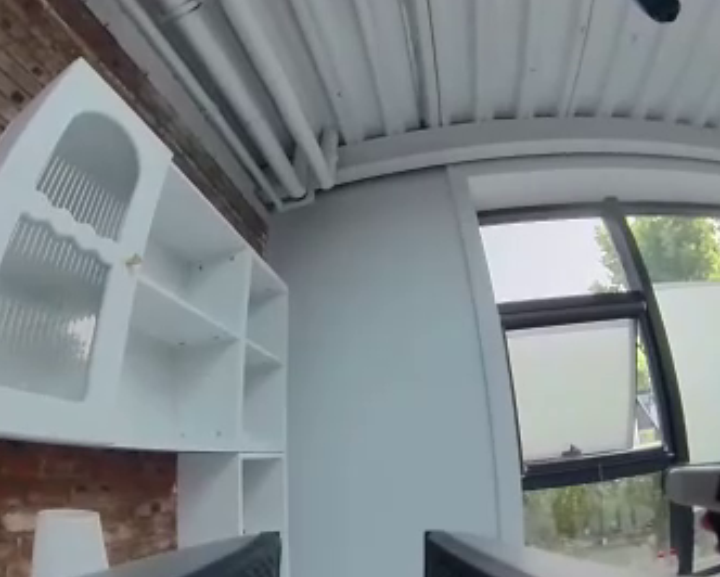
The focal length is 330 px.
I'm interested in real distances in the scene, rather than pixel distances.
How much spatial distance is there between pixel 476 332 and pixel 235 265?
1.012 metres

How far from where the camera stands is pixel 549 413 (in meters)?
1.527

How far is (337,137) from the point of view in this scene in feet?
6.218

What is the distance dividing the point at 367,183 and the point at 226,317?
129.3 cm

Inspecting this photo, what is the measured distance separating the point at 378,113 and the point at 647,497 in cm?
250.1

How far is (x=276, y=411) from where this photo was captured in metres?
1.087

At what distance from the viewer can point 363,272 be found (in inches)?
65.19

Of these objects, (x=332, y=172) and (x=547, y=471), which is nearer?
(x=547, y=471)

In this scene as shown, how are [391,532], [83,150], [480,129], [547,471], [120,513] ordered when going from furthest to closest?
[480,129] > [547,471] > [391,532] > [120,513] > [83,150]

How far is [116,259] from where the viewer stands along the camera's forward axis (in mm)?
523

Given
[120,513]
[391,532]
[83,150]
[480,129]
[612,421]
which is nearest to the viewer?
[83,150]

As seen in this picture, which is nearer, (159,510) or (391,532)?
(159,510)

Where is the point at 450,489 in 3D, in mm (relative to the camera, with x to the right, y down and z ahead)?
(365, 773, 1097)

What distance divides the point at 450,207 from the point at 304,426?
1330mm

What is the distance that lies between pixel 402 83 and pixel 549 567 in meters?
1.993

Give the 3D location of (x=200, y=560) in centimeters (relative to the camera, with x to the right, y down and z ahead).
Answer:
(-4.5, 7.3, 6.4)

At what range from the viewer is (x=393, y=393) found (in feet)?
4.368

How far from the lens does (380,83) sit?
1.651m

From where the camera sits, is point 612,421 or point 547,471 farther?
point 612,421

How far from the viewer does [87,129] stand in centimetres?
49.7

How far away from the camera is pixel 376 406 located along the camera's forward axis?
131.8cm

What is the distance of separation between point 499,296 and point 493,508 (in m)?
1.157

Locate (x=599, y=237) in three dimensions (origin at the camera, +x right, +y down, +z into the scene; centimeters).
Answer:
(149.4, -38.9, 185.6)
